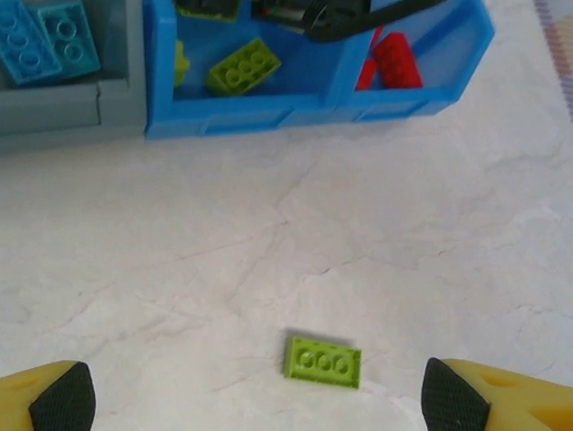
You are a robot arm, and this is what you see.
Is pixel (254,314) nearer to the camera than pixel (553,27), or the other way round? pixel (254,314)
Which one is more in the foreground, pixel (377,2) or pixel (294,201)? pixel (294,201)
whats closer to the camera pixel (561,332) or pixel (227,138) pixel (227,138)
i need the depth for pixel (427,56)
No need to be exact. about 44 centimeters
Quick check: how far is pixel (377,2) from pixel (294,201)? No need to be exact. about 25 centimeters
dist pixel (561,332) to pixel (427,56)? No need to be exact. about 33 centimeters
